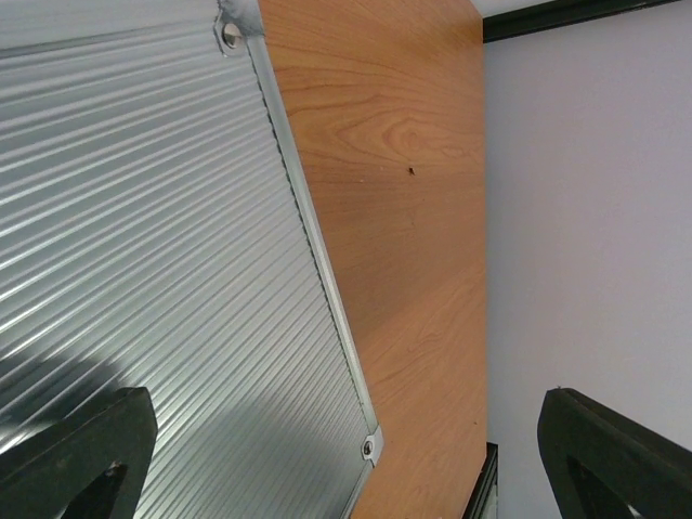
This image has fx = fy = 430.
Give me the depth of point (x=531, y=179). Reply in plain English. Relative to the camera, point (x=531, y=179) sits at a depth of 68.6 centimetres.
Give me the depth of point (x=347, y=14). Reply in plain English. Relative to the camera, point (x=347, y=14) sits at a depth of 27.5 centimetres.
Give me the depth of point (x=569, y=198). Reply in plain English. Relative to the camera, point (x=569, y=198) sits at a depth of 66.4 centimetres.
Give me the depth of point (x=605, y=417). Reply in plain English. Relative to the camera, point (x=605, y=417) sits at a depth of 7.6 centimetres.
Give me the depth of point (x=628, y=467). Reply in plain English. Relative to the camera, point (x=628, y=467) sits at a depth of 6.7 centimetres.
